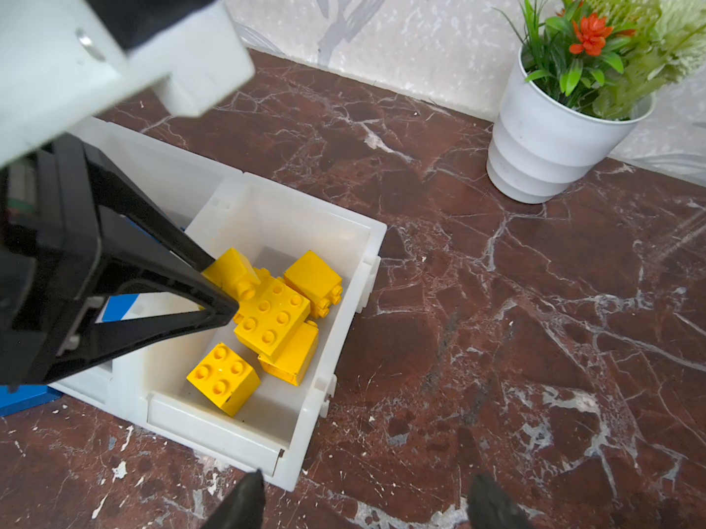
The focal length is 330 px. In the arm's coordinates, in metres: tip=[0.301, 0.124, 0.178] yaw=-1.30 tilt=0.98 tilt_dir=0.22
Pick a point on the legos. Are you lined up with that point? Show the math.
Legos: pixel (223, 379)
Where the gripper would land if lowered straight down: (341, 492)
Error right in the image ≈ -0.083 m
Error up in the image ≈ 0.064 m
Image right, in the arm's axes = (cos(yaw), sin(yaw)) = (cos(-1.30), sin(-1.30)) = (0.267, -0.964)
Image up, in the arm's axes = (-sin(yaw), cos(yaw)) = (0.964, 0.267)
Move = error right × image right + error up × image up = -0.083 × (0.267, -0.964) + 0.064 × (0.964, 0.267) = (0.040, 0.097) m
Goal = tip + move = (0.301, 0.124) + (0.040, 0.097) = (0.341, 0.221) m
Length of the move = √(0.040² + 0.097²) = 0.105 m
Lined up (within 0.02 m)? 0.105 ≥ 0.02, so no
